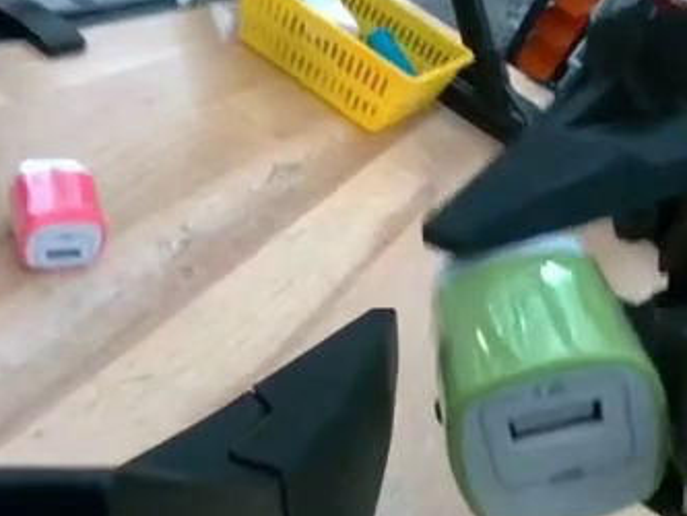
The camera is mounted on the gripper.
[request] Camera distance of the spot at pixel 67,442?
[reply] The depth is 9.6 in.
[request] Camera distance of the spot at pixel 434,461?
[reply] The depth is 11.3 in.
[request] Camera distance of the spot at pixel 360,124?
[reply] The depth is 18.5 in.
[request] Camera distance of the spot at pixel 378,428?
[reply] The depth is 3.7 in.
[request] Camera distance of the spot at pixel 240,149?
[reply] The depth is 15.8 in.
